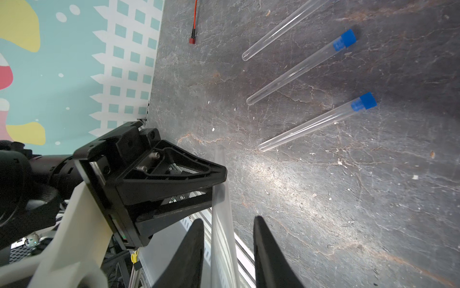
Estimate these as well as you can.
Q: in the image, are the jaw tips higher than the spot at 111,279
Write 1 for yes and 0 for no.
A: 1
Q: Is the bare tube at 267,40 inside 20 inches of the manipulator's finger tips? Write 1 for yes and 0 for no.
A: 1
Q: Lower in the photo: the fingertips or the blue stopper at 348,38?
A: the fingertips
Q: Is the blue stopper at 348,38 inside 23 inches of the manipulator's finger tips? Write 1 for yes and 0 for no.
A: 1
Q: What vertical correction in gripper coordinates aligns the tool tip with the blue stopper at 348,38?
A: 4.0 inches up
